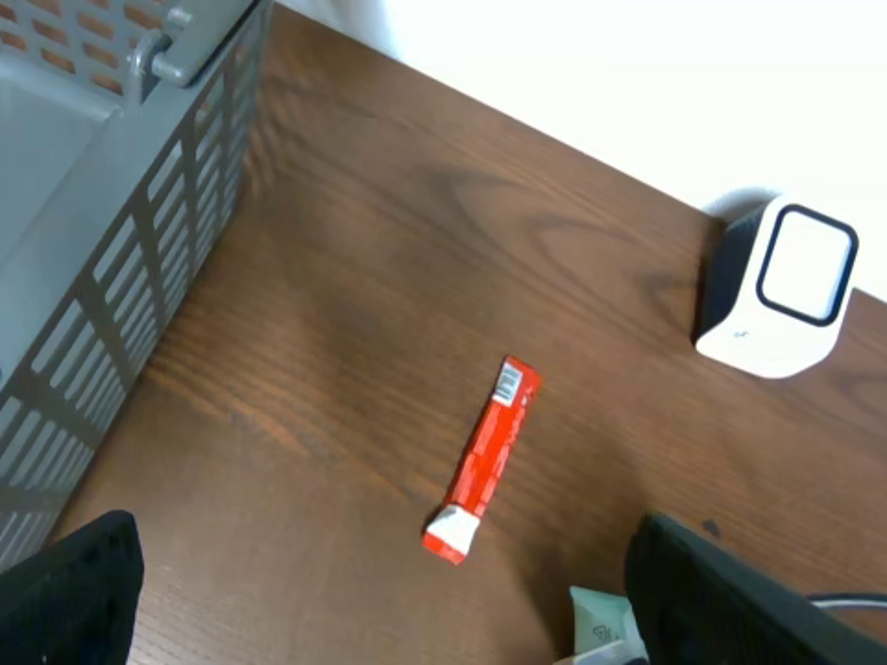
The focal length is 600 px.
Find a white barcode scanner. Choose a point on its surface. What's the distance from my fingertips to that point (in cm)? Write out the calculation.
Where the fingertips would meet: pixel (373, 545), depth: about 9.5 cm
White barcode scanner: pixel (784, 261), depth: about 45.6 cm
Ahead = object depth - fingertip depth = 45.6 - 9.5 = 36.1 cm
Right of the fingertips: about 31.1 cm
Down from the fingertips: about -8.9 cm
Distance = sqrt(ahead^2 + right^2 + down^2) = sqrt(36.1^2 + 31.1^2 + (-8.9)^2) = 48.5 cm
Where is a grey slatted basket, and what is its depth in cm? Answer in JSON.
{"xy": [15, 130], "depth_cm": 42.3}
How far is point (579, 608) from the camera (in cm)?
40.3
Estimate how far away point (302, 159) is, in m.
0.49
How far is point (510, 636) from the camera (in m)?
0.40
